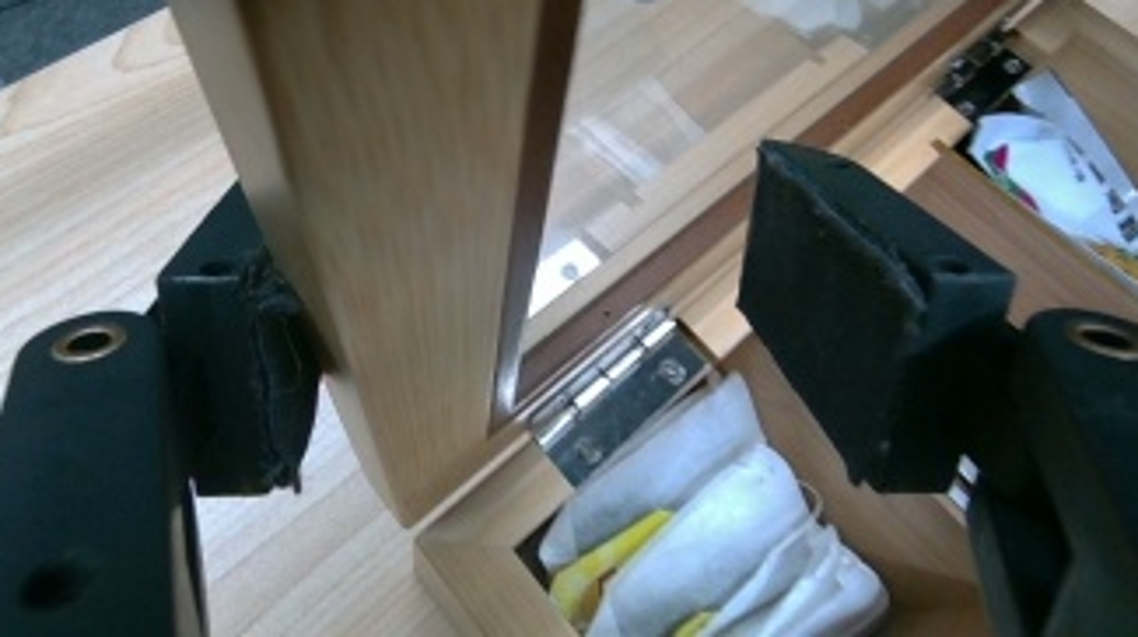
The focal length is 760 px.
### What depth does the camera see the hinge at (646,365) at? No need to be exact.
15 cm

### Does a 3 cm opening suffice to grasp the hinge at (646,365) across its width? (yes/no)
yes

